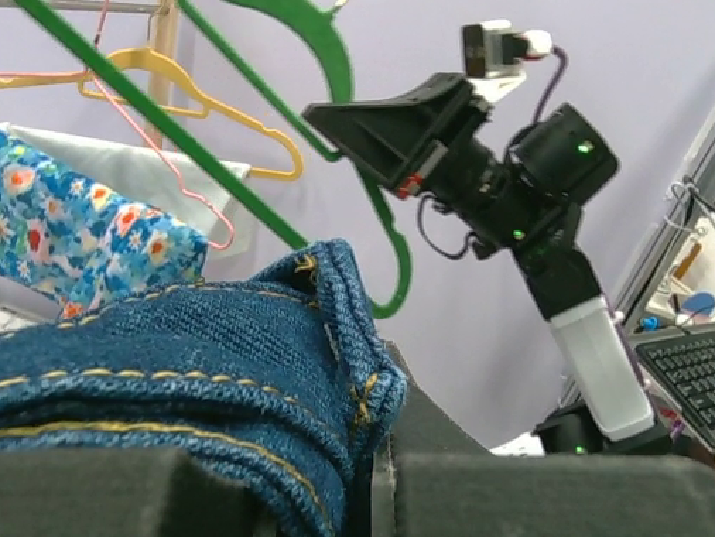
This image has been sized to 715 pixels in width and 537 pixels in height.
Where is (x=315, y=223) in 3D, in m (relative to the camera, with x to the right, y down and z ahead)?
(-0.063, -0.067, 0.851)

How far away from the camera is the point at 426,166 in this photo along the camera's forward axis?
0.410 meters

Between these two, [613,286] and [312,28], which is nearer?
[312,28]

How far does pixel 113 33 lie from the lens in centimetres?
73.7

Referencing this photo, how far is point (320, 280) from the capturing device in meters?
0.105

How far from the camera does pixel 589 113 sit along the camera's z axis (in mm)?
693

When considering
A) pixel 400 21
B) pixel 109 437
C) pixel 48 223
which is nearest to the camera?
pixel 109 437

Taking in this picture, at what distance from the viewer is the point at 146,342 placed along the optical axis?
78mm

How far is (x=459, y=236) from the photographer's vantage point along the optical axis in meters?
0.803

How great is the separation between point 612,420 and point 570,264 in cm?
17.4

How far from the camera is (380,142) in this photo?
1.356 feet

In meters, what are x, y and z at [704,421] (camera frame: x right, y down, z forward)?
(0.399, 0.176, 0.610)

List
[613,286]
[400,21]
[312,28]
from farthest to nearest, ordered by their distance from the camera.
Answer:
[613,286] → [400,21] → [312,28]

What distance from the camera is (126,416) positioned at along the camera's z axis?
2.71 inches

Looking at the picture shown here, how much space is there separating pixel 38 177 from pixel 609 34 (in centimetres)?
68.1

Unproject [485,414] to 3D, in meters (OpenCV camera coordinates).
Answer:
(0.217, 0.248, 0.922)

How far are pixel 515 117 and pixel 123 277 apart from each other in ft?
1.686

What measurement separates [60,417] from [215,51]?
2.614 feet

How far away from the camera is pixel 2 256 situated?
2.181ft

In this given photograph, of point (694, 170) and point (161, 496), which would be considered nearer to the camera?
point (161, 496)

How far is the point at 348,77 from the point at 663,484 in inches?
15.75

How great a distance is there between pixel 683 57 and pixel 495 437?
636mm
